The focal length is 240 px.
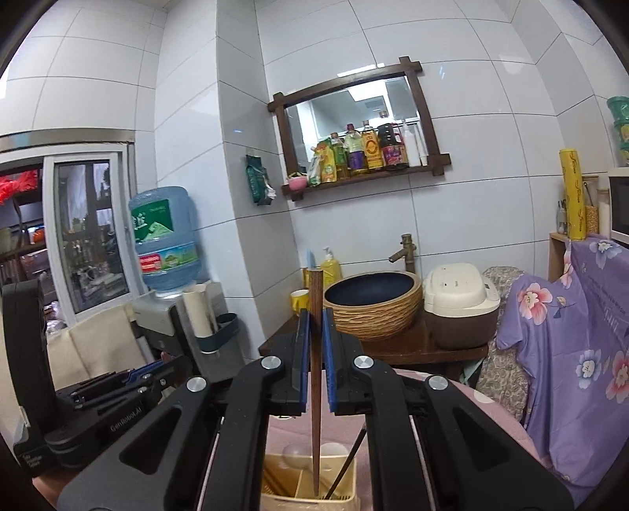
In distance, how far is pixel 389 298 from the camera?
928 millimetres

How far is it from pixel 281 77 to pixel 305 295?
3.728 ft

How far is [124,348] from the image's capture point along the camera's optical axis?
2.389ft

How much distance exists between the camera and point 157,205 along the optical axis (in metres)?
0.707

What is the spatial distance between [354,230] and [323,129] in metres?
0.504

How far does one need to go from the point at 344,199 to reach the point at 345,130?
0.326m

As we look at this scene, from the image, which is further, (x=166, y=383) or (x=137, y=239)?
(x=137, y=239)

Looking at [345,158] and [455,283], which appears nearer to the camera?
[455,283]

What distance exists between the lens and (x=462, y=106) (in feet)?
2.505

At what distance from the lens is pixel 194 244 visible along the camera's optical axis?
0.868 m

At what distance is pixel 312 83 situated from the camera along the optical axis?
0.986 metres

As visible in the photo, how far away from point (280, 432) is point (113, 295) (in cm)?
91.1

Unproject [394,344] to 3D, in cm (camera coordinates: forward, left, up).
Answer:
(68.8, -24.5, -28.3)

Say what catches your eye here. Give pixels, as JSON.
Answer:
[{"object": "single brown wooden chopstick", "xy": [315, 353]}]

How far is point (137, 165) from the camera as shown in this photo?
0.871 metres

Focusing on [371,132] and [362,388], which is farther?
[371,132]

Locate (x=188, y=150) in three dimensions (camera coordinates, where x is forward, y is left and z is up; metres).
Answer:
(0.856, 0.541, 0.438)

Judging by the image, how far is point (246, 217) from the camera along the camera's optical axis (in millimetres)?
885
